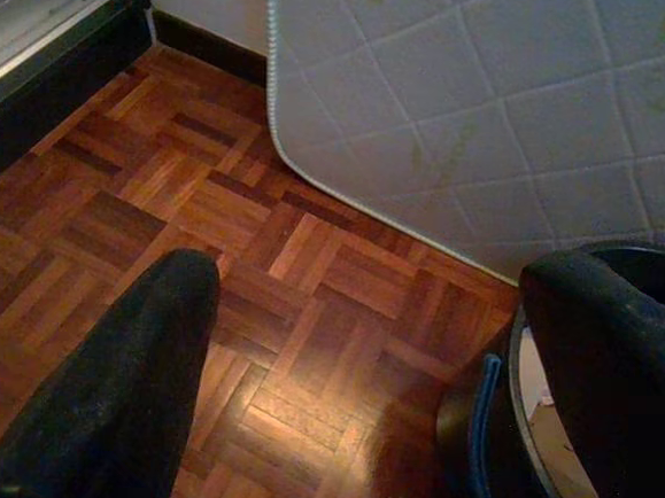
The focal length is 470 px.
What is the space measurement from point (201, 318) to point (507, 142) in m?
0.51

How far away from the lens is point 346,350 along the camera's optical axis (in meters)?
0.64

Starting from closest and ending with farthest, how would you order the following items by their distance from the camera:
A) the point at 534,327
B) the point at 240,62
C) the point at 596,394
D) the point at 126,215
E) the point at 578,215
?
the point at 596,394, the point at 534,327, the point at 578,215, the point at 126,215, the point at 240,62

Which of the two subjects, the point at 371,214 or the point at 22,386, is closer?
the point at 22,386

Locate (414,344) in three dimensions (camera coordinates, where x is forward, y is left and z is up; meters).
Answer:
(0.651, -0.114, -0.134)

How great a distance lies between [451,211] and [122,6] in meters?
0.65

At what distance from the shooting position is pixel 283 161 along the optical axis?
779 millimetres

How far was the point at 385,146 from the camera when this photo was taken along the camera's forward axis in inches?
24.29

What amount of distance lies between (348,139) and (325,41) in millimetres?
143

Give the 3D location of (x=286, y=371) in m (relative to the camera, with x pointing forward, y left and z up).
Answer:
(0.615, 0.061, -0.161)

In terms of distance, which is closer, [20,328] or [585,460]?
[585,460]

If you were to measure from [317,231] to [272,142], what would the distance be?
187 mm

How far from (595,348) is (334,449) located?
550 millimetres

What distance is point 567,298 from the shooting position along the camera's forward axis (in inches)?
3.42

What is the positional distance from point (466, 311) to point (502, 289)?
72 millimetres

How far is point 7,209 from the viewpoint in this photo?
678mm

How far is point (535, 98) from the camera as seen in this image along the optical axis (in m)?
0.47

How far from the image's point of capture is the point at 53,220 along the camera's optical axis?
0.68 metres

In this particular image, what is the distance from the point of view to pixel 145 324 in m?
0.07

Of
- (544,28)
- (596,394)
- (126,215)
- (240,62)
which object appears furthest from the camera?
(240,62)

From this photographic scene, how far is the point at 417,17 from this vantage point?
0.46 m

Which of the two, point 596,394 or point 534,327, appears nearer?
point 596,394

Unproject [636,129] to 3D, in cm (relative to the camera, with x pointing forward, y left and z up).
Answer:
(44.7, -29.8, 11.8)
